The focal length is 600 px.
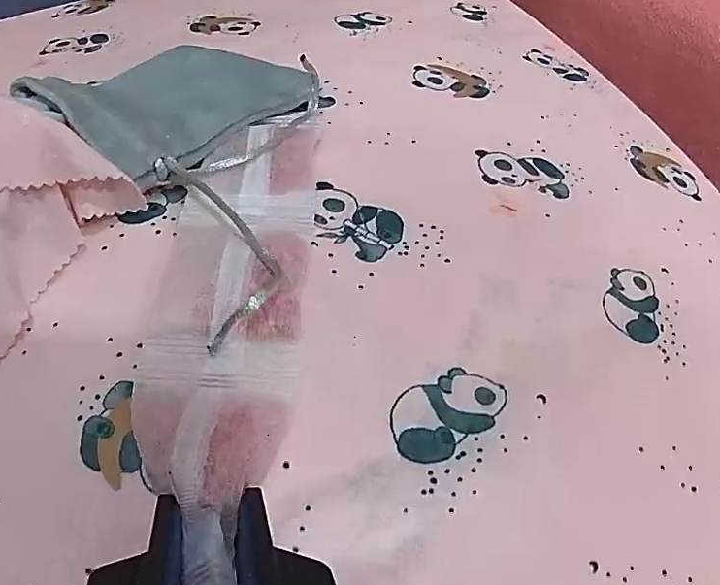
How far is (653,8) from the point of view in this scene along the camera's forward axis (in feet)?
1.07

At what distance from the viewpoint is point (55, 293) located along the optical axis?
15.3 cm

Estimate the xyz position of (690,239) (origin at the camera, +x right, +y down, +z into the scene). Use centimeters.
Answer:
(12.8, -2.4, 20.5)

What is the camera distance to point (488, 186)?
0.20m

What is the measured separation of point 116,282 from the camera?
15.7cm

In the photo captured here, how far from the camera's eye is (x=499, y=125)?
234mm

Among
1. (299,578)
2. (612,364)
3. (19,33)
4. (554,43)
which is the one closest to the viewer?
(299,578)

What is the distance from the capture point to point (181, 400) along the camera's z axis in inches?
5.28

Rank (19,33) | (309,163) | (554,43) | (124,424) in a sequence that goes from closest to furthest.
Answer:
(124,424) < (309,163) < (19,33) < (554,43)

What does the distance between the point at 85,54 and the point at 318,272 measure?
17.9 centimetres

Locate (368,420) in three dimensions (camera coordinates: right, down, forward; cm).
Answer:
(0.2, 2.9, 13.8)

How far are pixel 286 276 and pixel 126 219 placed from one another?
2.13 inches

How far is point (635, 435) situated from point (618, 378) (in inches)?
0.68

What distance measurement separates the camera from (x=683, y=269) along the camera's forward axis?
19.2cm

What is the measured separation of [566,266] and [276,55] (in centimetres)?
15.6

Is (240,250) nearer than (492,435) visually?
No

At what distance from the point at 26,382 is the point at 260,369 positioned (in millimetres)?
60

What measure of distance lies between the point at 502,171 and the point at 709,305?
0.287 ft

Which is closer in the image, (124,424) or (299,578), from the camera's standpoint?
(299,578)

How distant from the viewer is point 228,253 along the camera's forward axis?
16.7 centimetres

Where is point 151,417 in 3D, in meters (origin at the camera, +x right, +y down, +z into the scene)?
(-0.047, 0.029, 0.130)

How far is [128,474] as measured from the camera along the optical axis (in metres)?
0.12

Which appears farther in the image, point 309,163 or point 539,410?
point 309,163
